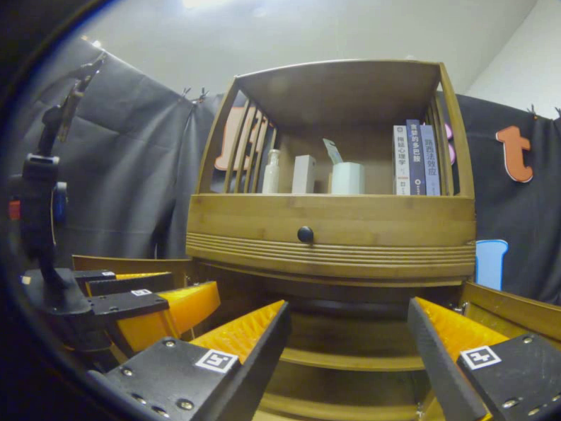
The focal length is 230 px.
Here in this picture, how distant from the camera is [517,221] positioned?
57.4 centimetres

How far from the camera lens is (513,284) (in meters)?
0.532

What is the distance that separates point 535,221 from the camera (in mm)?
515

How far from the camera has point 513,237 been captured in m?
0.576

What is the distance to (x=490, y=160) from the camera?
0.692 metres

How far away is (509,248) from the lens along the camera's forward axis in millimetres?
578

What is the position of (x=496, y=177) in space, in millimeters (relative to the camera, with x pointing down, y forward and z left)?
(-174, 664, -945)

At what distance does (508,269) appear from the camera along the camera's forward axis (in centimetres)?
56.3

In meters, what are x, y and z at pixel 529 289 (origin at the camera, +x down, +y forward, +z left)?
(0.425, 0.476, -1.037)

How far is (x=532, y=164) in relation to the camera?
54.7cm

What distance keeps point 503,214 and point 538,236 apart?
23.5 centimetres

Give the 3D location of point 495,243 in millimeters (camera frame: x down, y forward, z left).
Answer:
(163, 612, -859)

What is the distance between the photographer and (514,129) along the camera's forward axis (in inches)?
24.49
